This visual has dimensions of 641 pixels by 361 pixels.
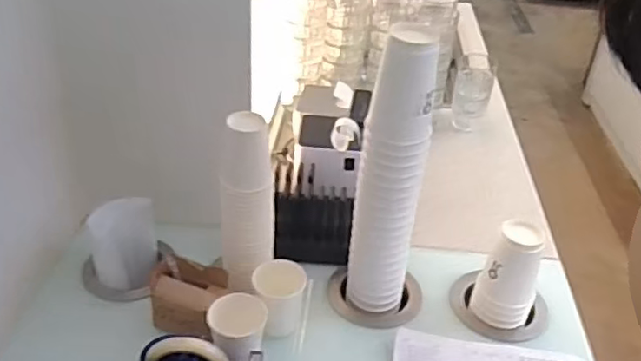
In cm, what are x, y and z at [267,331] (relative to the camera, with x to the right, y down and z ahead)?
(-7.3, 20.9, 86.0)

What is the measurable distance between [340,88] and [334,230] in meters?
0.326

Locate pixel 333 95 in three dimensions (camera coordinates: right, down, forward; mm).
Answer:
(26, -162, 1186)

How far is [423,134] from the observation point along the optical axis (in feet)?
2.562

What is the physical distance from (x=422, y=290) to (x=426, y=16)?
57.9cm

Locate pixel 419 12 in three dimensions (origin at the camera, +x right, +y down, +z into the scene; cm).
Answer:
(20.3, -34.3, 126.2)

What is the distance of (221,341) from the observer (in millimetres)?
807

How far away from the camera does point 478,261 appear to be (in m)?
0.967

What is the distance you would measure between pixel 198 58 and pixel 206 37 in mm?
37

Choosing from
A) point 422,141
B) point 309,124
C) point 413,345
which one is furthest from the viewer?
point 309,124

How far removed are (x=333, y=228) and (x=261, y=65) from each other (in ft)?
1.565

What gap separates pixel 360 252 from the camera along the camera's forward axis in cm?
89.5

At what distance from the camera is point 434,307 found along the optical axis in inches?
38.11

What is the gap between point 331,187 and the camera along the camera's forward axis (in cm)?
100.6

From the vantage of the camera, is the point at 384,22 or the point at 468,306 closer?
the point at 468,306

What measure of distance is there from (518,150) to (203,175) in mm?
642

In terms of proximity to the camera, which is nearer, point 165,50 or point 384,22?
point 165,50

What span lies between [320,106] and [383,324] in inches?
17.05

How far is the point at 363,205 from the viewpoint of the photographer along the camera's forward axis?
0.852m

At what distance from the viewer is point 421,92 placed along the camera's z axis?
73.9 cm

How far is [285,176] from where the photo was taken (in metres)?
1.050

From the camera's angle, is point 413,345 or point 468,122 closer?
point 413,345

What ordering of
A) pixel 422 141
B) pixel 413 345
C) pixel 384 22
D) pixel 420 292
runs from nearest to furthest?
pixel 422 141 < pixel 413 345 < pixel 420 292 < pixel 384 22
